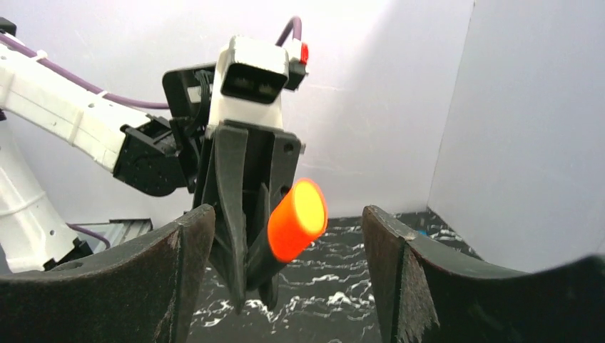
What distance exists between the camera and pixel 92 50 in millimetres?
576

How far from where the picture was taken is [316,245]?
27.22 inches

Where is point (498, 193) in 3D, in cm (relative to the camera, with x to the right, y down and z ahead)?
(40.5, 3.8, 63.6)

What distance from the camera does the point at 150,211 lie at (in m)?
0.738

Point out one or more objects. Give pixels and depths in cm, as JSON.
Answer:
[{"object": "orange cap", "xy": [296, 218], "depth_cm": 12.5}]

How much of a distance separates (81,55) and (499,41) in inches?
32.01

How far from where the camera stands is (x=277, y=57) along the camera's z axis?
21.2 cm

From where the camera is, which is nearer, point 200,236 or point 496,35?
point 200,236

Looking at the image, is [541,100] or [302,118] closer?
[541,100]

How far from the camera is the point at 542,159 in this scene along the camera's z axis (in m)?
0.540

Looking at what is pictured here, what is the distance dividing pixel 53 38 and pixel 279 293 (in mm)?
620

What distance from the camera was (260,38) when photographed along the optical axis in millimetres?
620

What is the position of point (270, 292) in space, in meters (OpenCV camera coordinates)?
(-0.021, 0.076, 0.198)

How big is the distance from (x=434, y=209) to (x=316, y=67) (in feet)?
1.639

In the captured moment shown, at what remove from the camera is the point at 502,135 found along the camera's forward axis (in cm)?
61.9

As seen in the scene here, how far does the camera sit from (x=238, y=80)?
213mm

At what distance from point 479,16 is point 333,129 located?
1.299 feet

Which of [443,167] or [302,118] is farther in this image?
[443,167]
